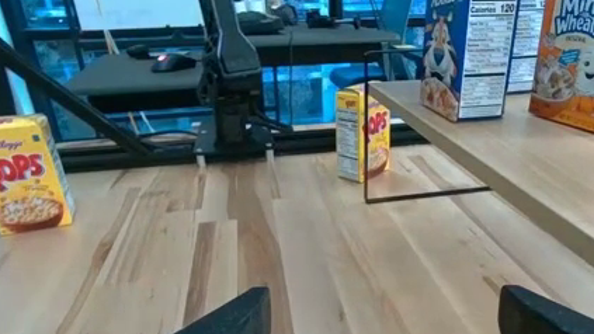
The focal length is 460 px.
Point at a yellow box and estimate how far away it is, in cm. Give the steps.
Location: (6, 142)
Opposite edges: (0, 119), (36, 229)
Size in pixels = √((36 - 0)² + (229 - 119)²) = 116 px
True size ≈ 12.5 cm
Depth = focal length × true size / size in pixels = 460 × 12.5 / 116 = 49.6 cm
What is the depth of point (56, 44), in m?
3.17
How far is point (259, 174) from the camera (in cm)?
67.2
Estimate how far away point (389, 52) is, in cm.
112.6
